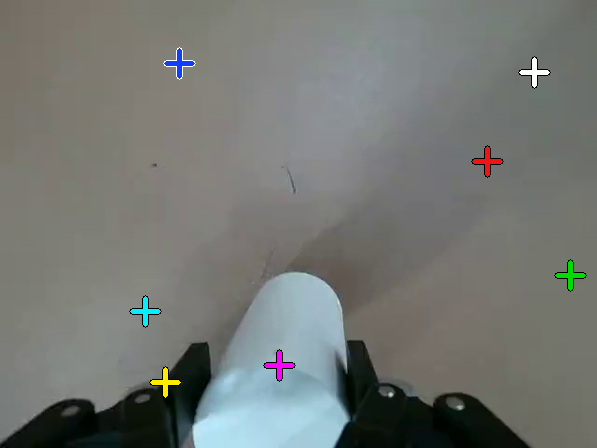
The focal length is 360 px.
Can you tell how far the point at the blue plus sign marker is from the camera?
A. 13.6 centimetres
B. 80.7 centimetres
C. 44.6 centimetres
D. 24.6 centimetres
D
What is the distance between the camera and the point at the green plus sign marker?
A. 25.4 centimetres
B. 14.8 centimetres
A
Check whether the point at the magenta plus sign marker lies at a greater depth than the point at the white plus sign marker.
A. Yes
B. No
B
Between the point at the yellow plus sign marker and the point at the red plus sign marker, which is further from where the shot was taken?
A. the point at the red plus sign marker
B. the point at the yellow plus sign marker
A
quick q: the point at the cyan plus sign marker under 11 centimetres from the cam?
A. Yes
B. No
B
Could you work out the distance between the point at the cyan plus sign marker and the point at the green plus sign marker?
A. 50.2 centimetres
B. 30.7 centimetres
B
